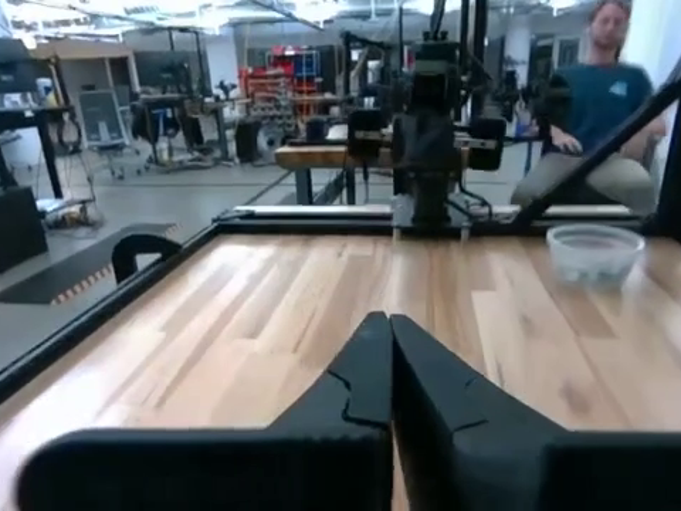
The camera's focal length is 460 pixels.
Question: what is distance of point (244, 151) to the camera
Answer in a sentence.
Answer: The range from the camera to point (244, 151) is 455.6 centimetres.

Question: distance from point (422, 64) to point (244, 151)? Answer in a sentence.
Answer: The 3D distance between point (422, 64) and point (244, 151) comes to 419.4 centimetres.

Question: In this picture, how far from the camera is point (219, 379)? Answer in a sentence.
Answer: Looking through the camera, point (219, 379) is about 42.0 centimetres away.

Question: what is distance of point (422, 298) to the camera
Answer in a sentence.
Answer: Point (422, 298) lies at roughly 54.5 centimetres from the camera.

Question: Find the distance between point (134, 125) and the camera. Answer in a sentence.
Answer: The range from the camera to point (134, 125) is 450.2 centimetres.

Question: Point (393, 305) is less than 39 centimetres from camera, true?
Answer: No

